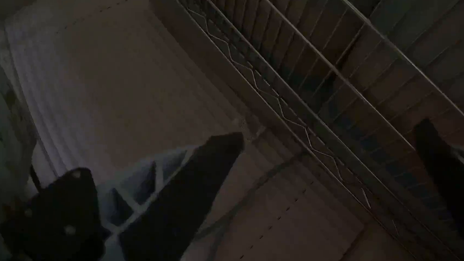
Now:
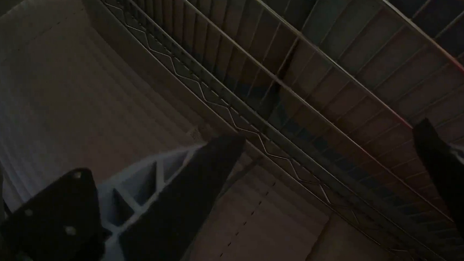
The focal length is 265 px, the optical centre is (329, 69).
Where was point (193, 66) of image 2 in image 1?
[249, 53]
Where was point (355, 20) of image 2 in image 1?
[432, 7]
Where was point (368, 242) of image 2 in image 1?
[403, 256]
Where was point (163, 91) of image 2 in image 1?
[215, 77]
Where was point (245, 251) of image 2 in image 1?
[276, 247]
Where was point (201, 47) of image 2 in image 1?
[260, 33]
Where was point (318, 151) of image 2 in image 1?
[366, 151]
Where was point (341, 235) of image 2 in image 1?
[376, 245]
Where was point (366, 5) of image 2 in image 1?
out of view
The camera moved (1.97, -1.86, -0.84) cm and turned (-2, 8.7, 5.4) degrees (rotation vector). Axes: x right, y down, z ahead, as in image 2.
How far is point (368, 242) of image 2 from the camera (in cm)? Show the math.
Same point in image 1: (403, 256)
Lens distortion: too large to triangulate
Estimated depth: about 44.9 cm
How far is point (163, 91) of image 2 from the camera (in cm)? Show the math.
Same point in image 1: (215, 77)
Lens distortion: too large to triangulate
Estimated depth: about 47.3 cm
